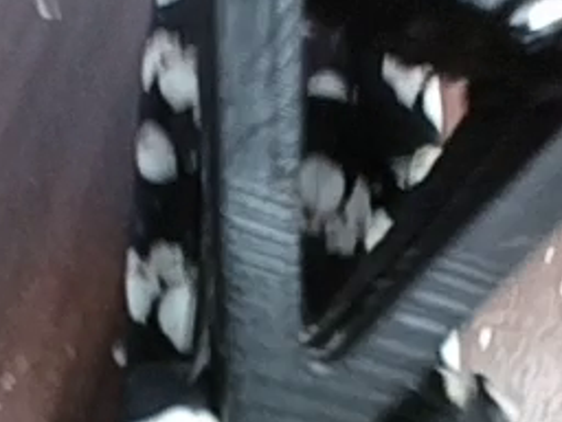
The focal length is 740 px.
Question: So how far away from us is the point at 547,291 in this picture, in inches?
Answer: 5.8in

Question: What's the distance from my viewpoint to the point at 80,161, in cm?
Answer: 15.5cm

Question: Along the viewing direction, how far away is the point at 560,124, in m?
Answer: 0.084m

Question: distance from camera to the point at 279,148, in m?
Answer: 0.079m

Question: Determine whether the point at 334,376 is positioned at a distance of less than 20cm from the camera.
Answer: yes

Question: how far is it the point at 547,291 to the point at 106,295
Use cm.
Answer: 9.0cm

